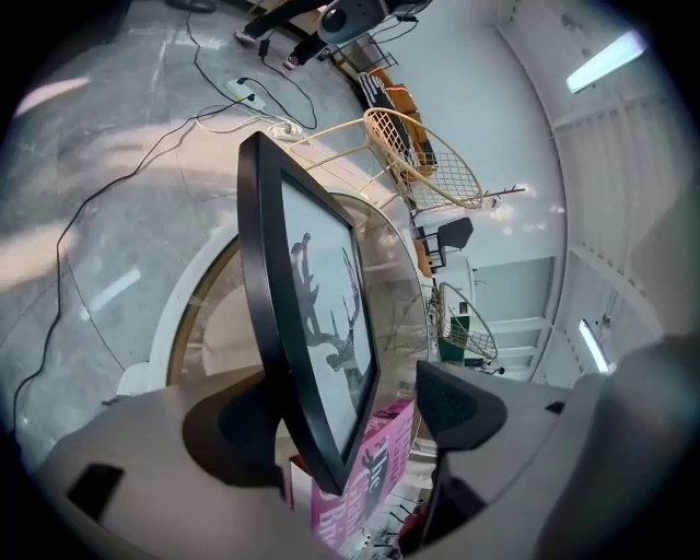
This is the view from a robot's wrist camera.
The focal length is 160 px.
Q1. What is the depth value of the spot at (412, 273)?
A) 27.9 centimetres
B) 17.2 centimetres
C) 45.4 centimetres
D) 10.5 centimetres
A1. C) 45.4 centimetres

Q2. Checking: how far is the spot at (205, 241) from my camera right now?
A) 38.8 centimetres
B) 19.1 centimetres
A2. A) 38.8 centimetres

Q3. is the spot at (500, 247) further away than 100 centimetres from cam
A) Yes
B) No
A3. A) Yes

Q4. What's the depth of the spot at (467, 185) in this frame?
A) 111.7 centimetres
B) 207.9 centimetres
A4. B) 207.9 centimetres

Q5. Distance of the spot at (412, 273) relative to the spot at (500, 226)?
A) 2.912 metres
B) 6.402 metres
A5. A) 2.912 metres

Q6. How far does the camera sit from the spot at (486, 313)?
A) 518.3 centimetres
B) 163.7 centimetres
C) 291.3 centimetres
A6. C) 291.3 centimetres

